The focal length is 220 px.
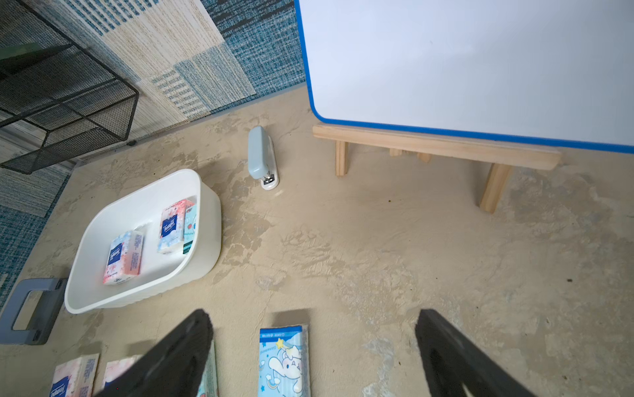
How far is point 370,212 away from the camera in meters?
0.297

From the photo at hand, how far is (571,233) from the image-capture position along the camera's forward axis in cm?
22.0

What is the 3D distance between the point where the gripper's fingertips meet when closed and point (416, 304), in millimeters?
191

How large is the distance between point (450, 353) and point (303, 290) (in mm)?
229

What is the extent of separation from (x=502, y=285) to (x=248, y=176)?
0.371 m

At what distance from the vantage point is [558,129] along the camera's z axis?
173mm

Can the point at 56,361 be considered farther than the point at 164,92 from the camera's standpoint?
No

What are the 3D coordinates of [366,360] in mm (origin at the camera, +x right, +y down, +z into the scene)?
(57, 161, 235)

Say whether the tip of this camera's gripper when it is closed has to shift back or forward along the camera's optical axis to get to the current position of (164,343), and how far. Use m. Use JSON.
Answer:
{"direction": "back", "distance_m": 0.022}

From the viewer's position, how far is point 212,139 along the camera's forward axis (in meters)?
0.483

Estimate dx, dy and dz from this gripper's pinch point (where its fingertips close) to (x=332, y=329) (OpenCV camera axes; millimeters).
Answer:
(22, 92, 162)

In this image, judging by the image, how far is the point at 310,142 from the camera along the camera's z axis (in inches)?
15.13

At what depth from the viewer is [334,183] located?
0.334 metres

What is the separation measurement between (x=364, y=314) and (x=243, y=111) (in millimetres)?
428

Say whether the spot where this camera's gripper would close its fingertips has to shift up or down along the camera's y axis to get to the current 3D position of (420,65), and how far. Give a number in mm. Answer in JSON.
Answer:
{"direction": "up", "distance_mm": 156}

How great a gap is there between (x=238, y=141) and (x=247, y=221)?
0.171 metres

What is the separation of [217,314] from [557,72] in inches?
16.35

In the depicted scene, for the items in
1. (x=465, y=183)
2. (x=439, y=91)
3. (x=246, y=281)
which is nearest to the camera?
(x=439, y=91)

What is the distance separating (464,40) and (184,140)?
1.772 feet

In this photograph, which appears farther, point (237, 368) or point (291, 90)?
point (291, 90)

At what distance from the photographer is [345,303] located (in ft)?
0.865

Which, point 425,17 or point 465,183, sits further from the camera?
point 465,183

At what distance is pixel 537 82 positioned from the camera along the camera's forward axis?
0.535ft

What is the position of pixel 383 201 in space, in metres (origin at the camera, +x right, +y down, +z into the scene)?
(0.095, 0.006, 0.298)

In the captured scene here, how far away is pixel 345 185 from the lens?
0.327m

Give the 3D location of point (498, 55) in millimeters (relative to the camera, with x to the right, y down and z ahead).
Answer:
(137, -97, 165)

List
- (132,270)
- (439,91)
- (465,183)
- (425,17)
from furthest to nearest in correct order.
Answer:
(132,270)
(465,183)
(439,91)
(425,17)
